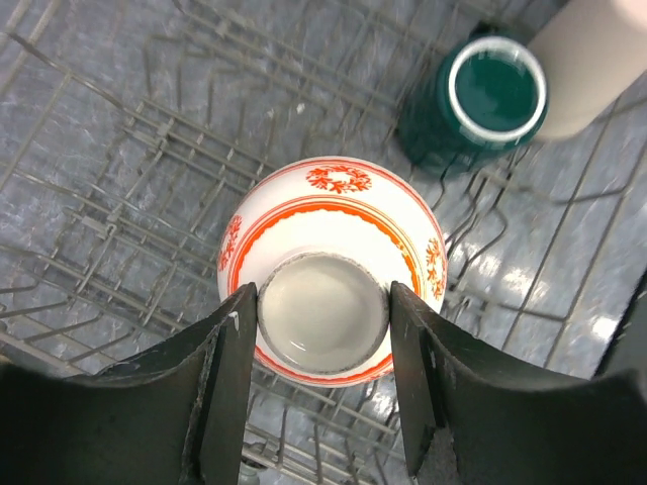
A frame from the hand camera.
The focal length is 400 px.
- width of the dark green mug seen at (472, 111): 0.072 m
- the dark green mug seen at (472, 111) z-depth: 0.263 m
